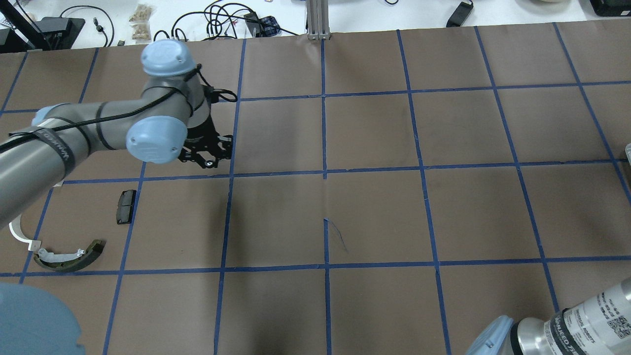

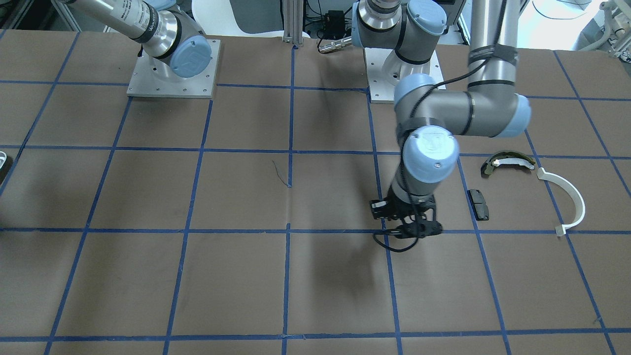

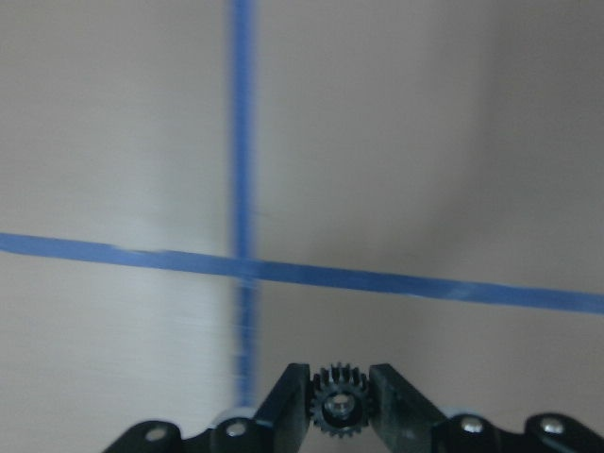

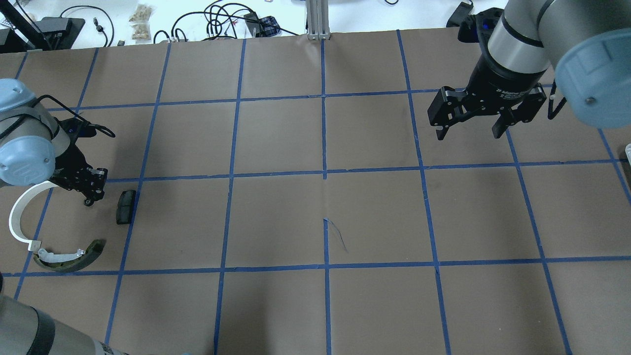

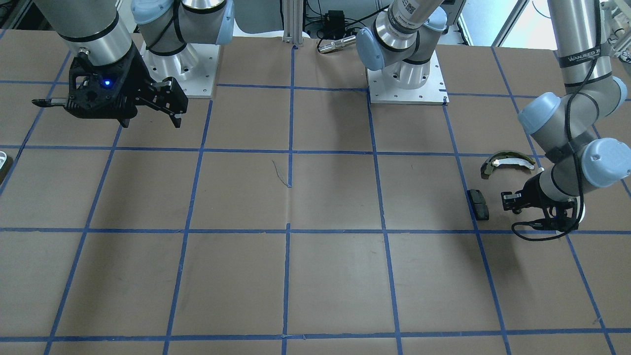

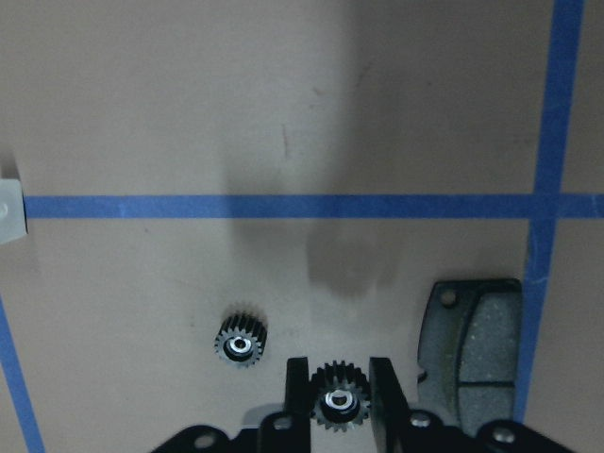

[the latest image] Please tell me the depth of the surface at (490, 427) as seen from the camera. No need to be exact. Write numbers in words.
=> Eleven centimetres
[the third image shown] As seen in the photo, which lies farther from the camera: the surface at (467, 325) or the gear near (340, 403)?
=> The surface at (467, 325)
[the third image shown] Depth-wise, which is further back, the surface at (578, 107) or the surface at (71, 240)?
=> The surface at (71, 240)
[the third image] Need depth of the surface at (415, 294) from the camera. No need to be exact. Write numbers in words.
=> Twenty-one centimetres
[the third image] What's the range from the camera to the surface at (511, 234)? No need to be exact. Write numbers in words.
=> Twenty centimetres
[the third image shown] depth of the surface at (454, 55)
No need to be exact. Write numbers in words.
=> Nineteen centimetres
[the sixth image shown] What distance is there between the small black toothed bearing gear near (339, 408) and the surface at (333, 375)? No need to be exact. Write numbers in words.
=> One centimetre
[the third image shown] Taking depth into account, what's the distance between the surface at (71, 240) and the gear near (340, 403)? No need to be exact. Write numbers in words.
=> Sixteen centimetres
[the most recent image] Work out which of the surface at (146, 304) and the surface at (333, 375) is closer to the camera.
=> The surface at (333, 375)
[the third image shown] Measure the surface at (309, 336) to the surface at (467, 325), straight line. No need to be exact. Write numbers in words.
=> Eight centimetres
